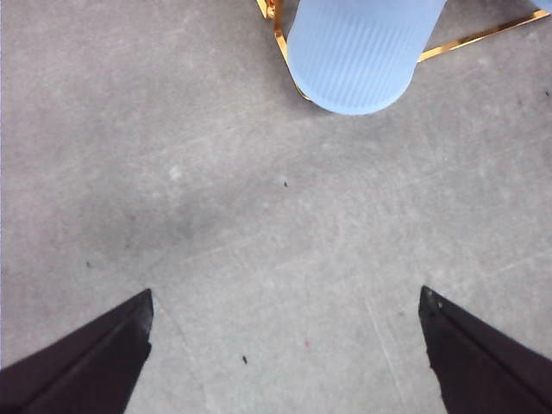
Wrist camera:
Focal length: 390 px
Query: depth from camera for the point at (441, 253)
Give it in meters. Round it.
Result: ~0.29 m
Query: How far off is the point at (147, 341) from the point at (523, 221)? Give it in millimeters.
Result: ~286 mm
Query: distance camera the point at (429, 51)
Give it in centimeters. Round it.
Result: ~31 cm
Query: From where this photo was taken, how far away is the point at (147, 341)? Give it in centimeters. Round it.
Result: ~12 cm
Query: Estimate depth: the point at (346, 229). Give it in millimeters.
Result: ~289 mm
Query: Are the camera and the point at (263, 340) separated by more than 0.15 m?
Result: yes
